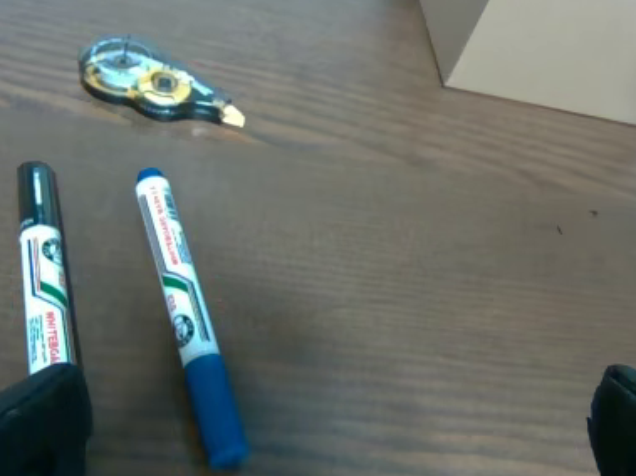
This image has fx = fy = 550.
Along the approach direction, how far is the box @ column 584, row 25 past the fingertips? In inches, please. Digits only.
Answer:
12.1
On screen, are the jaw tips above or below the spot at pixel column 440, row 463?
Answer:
Above
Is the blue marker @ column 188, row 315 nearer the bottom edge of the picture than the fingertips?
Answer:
No
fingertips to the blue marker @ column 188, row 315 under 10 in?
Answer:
Yes
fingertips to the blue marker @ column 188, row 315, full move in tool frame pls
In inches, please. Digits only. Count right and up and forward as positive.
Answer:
[-2.3, -2.5, 4.1]
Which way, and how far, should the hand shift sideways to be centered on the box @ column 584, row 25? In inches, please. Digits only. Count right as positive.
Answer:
6.5
